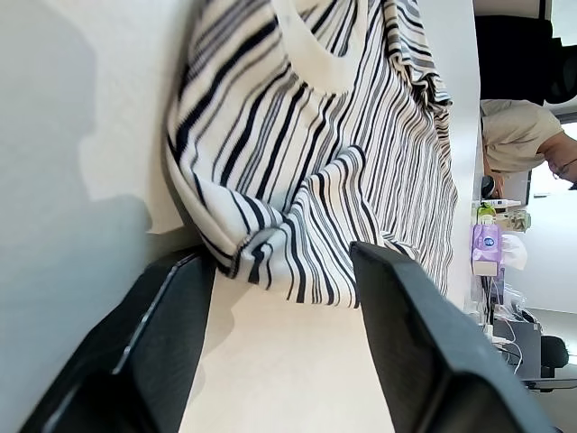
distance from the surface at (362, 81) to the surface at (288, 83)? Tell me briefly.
8.3 cm or so.
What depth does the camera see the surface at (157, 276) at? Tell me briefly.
6.6 cm, roughly.
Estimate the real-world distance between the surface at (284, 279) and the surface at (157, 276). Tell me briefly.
4.2 cm or so.
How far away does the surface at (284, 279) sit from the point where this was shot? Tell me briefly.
Approximately 9.4 cm.
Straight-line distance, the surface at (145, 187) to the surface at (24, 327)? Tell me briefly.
Roughly 4.3 cm.
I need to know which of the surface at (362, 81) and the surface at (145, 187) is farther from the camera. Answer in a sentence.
The surface at (362, 81) is the more distant one.
